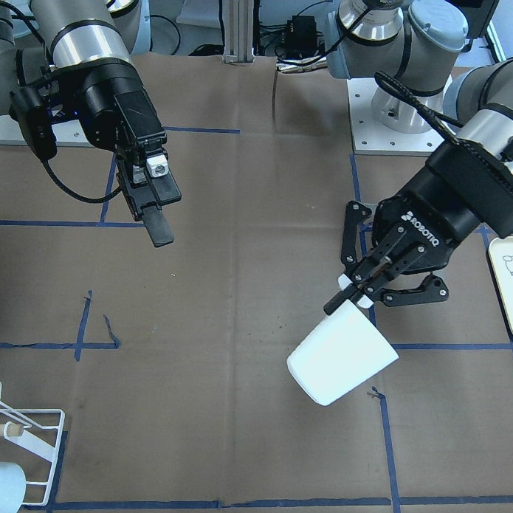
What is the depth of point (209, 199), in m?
0.999
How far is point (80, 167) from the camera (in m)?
1.028
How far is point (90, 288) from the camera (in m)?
0.899
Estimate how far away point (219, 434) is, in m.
0.781
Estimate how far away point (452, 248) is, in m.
0.463
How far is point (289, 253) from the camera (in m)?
0.948
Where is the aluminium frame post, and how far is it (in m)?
(238, 15), 1.090 m
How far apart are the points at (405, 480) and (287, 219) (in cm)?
49.7
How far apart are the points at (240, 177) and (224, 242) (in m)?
0.157
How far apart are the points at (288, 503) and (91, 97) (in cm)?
59.3
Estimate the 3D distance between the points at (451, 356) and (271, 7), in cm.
204.4
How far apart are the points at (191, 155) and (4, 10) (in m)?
0.468
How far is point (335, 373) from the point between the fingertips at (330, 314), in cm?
5.8
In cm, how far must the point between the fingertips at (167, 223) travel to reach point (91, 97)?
14.1
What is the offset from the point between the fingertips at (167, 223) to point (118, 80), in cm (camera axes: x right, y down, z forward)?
-4.8, -14.0, 0.3
